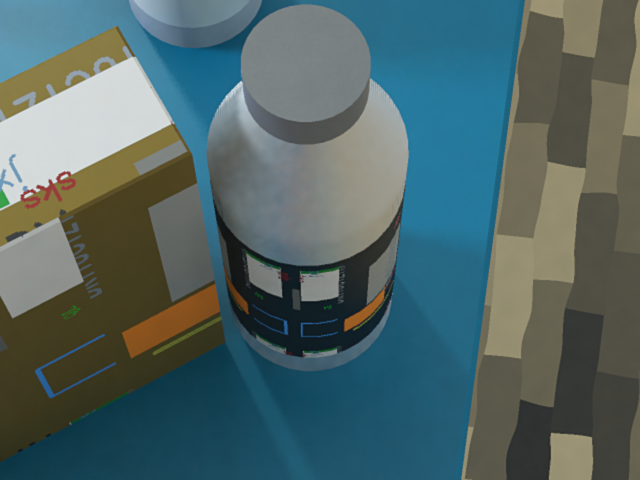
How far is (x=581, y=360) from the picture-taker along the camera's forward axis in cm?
142.8

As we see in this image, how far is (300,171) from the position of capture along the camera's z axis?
1.387ft

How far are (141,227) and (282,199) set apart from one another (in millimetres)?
36

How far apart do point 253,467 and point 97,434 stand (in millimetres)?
50

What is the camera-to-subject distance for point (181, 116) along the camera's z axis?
0.581 meters

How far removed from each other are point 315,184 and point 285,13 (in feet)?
0.143

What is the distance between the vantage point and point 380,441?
1.782 feet

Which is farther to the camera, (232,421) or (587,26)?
(587,26)

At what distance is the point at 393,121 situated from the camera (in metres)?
0.443

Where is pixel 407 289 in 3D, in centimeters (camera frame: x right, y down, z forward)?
(2.8, 1.6, 56.0)

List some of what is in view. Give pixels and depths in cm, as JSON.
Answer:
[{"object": "bottle", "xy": [308, 190], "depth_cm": 42.8}]

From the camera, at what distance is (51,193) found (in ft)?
1.336

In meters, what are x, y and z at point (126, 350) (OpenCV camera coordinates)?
(-0.056, 0.032, 0.510)

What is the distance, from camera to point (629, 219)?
1470 millimetres

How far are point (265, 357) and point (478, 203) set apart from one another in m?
0.086

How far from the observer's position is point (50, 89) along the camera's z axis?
41.7 cm

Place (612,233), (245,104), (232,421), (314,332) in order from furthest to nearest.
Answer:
(612,233)
(232,421)
(314,332)
(245,104)

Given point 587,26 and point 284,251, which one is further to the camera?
point 587,26
